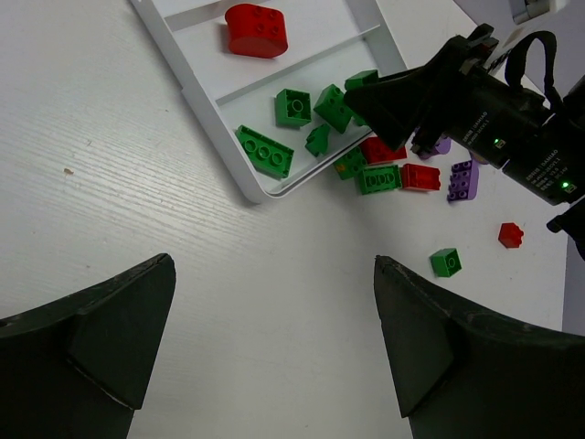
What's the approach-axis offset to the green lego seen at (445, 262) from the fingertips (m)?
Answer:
That'd be 0.187 metres.
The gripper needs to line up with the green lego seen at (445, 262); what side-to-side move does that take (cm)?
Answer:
From here, 22.2 centimetres right.
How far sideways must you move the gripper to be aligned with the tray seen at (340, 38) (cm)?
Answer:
Best guess: 7.1 centimetres right.
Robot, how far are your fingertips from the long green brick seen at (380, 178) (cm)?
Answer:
It's 34.4 centimetres.
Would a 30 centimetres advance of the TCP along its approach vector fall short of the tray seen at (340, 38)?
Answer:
yes
